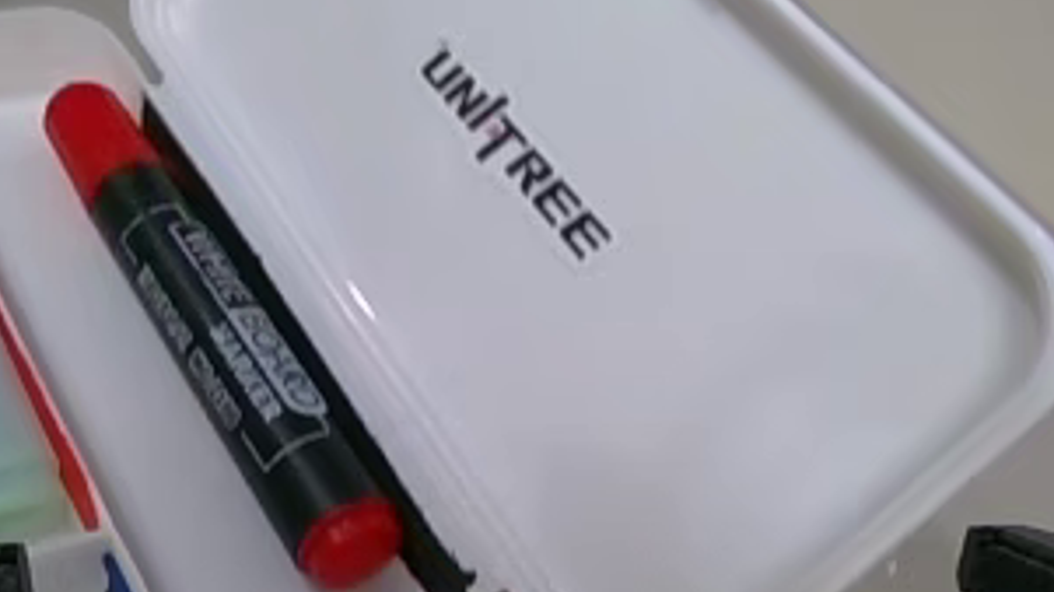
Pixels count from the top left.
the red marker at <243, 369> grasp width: 17 mm.
